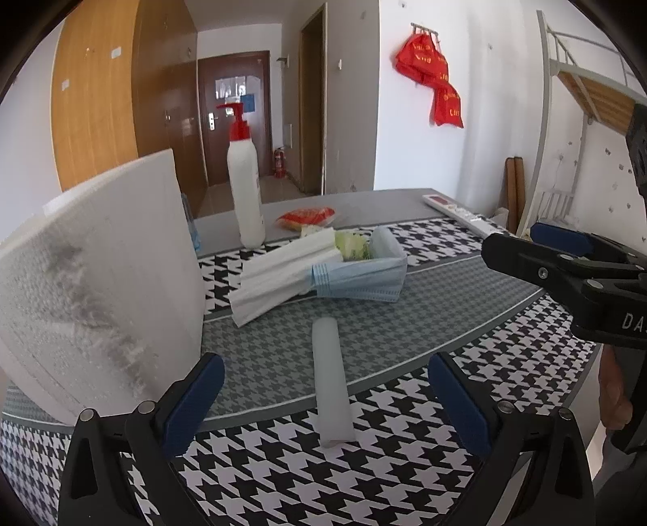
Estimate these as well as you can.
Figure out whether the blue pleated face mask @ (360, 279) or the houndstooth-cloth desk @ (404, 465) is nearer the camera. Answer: The houndstooth-cloth desk
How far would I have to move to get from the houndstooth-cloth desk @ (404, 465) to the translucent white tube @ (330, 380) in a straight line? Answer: 3.3 inches
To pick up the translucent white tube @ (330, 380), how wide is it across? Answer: 0.9 inches
